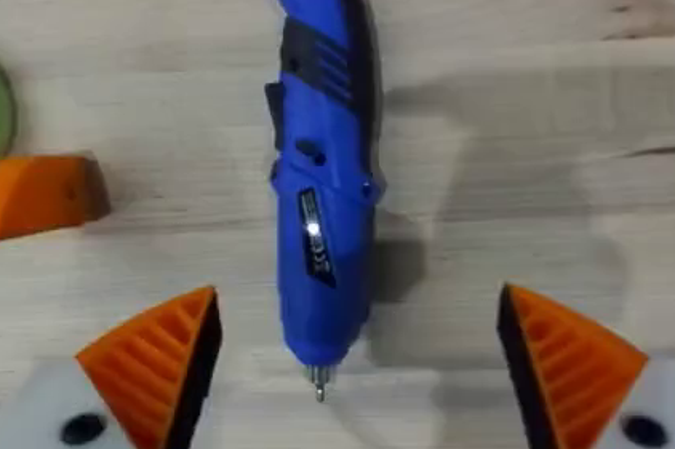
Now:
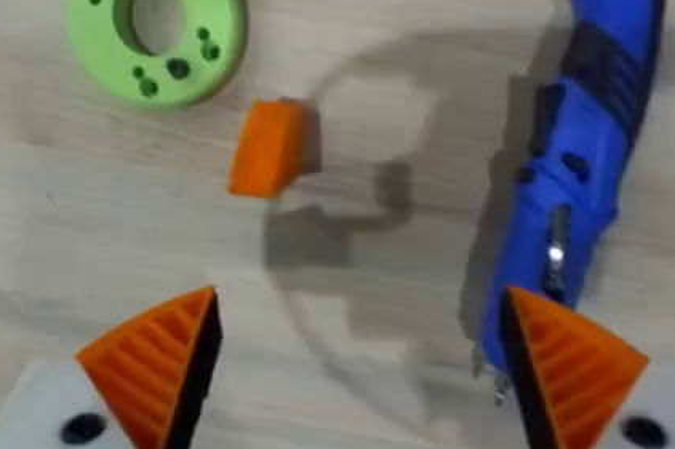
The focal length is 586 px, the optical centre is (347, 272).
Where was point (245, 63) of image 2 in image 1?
[20, 130]
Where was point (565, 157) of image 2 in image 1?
[298, 145]
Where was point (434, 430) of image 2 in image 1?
[291, 445]
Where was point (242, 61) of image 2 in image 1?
[16, 129]
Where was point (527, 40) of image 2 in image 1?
[268, 49]
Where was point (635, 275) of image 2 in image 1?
[437, 246]
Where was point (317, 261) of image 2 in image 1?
[134, 299]
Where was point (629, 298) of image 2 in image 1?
[438, 270]
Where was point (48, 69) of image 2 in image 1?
out of view
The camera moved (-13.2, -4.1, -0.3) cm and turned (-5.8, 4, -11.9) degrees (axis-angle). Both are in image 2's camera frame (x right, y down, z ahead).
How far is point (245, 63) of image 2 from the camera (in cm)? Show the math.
Same point in image 1: (20, 130)
Lens distortion: small
With the camera's turn undone = (20, 130) rotated by (5.8, -4, 11.9) degrees = (-3, -17)
Parallax in x = -3 - 245 = -248 px
Pixels from centre = -3 - 347 = -350 px
Depth = (focal length * move right - pixels from centre * move ahead) / parallax = (586 * (-13.2) - (-350) * (-0.3)) / (-248) = (-7735.2 - 105) / (-248) = -7840.2 / (-248) = 31.6 cm
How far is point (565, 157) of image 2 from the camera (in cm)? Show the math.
Same point in image 1: (298, 145)
Lens distortion: small
With the camera's turn undone = (298, 145) rotated by (5.8, -4, 11.9) degrees = (289, 69)
Parallax in x = 289 - 565 = -276 px
Pixels from centre = 289 - 347 = -58 px
Depth = (focal length * move right - pixels from centre * move ahead) / parallax = (586 * (-13.2) - (-58) * (-0.3)) / (-276) = (-7735.2 - 17.4) / (-276) = -7752.6 / (-276) = 28.1 cm
